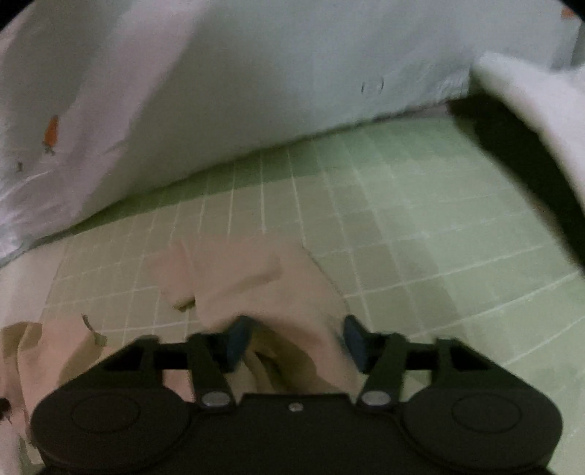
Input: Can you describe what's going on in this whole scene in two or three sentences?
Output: A crumpled pinkish-beige cloth lies on a pale greenish surface marked with faint lines, with more similar fabric at the left edge. Whitish material rises behind the surface, and a white and black object sits at the upper right. The dark parts of a gripper fill the bottom of the view.
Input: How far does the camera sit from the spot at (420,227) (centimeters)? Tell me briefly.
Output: Estimated at 21.9 centimeters.
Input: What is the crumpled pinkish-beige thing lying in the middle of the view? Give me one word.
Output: Cloth
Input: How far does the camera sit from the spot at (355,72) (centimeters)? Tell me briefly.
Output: Roughly 25.6 centimeters from the viewpoint.
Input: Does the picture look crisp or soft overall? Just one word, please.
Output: Soft
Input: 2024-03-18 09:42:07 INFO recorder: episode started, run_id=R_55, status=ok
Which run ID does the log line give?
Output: The run ID in the log is R_55.
